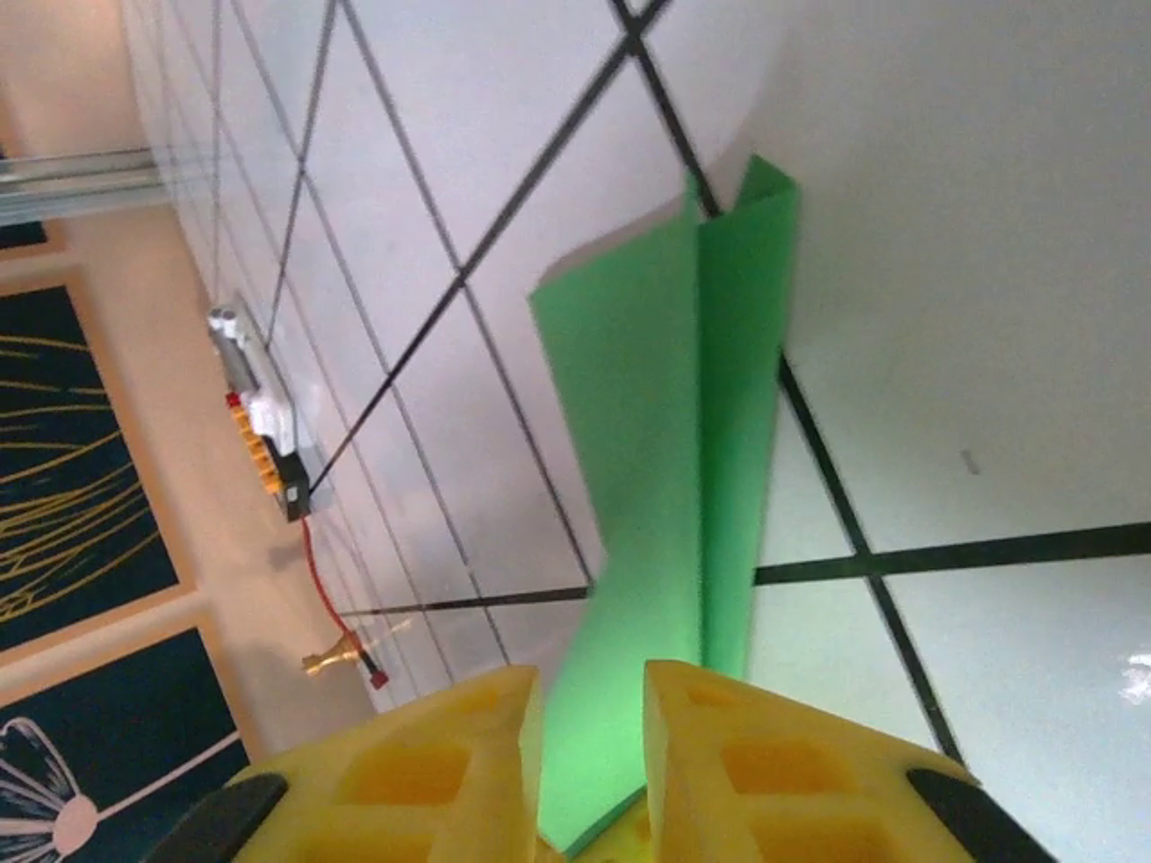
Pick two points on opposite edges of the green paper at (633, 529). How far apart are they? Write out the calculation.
True span ≈ 12.7 cm
Endpoints: (601, 823), (667, 224)
Span in the image = √((667 - 601)² + (823 - 224)²) = 603 px
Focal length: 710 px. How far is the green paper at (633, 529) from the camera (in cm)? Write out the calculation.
Depth = focal length · true span / span in the image = 710 · 12.7 / 603 = 15.0 cm
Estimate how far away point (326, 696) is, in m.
0.686
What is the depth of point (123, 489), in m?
0.655
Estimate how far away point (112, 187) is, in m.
0.691
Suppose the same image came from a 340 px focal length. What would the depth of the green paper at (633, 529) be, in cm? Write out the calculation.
Depth = focal length · true span / span in the image = 340 · 12.7 / 603 = 7.2 cm
